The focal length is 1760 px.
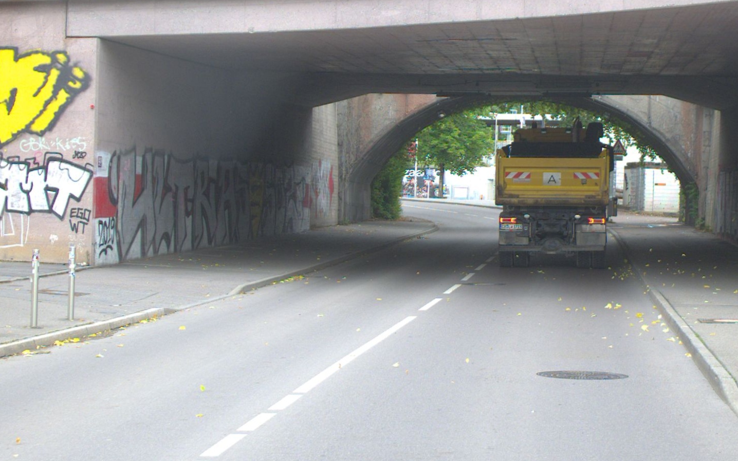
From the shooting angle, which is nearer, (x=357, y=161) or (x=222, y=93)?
(x=222, y=93)

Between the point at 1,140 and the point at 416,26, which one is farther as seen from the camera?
the point at 1,140

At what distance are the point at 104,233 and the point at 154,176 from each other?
11.4 feet

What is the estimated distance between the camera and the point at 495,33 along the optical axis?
1279 inches

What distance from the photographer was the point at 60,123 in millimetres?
34574

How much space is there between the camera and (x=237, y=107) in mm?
45900

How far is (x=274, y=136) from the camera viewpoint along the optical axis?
51.1 metres

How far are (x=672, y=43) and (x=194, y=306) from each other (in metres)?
12.8

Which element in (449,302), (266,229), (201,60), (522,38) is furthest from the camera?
(266,229)

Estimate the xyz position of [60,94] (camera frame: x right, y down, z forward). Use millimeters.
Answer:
(-6044, -2643, 34643)

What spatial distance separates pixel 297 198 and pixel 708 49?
2163 centimetres

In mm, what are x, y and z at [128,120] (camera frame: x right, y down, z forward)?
(-4791, -2190, 35257)

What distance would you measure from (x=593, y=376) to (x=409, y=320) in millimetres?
7277

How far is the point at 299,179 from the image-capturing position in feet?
183

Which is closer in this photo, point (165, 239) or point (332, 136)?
point (165, 239)

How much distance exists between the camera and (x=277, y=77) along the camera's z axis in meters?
47.0

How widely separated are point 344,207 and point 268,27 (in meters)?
34.3

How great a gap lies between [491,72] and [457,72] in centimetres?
89

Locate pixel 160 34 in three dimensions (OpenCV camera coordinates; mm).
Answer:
(-3986, -3714, 33685)

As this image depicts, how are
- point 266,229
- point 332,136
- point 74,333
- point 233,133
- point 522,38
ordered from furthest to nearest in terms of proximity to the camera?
point 332,136 → point 266,229 → point 233,133 → point 522,38 → point 74,333

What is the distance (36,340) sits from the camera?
18.9 meters

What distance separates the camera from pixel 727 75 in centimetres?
4623

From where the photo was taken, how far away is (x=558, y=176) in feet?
128
